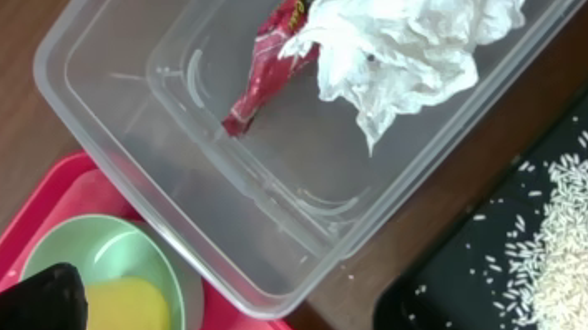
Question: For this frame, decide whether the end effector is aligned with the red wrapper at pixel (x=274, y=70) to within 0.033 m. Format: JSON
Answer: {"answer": false}

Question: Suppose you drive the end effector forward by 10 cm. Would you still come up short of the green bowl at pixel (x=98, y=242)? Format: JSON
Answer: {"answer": true}

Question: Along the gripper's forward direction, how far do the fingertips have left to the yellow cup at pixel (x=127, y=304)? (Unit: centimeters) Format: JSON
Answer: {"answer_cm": 15.9}

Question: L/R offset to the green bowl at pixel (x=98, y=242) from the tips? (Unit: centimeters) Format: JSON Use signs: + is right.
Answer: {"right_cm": -15.6}

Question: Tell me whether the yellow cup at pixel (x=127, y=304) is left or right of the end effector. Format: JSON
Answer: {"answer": "left"}

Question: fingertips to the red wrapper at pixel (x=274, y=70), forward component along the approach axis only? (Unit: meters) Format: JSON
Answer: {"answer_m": 0.233}

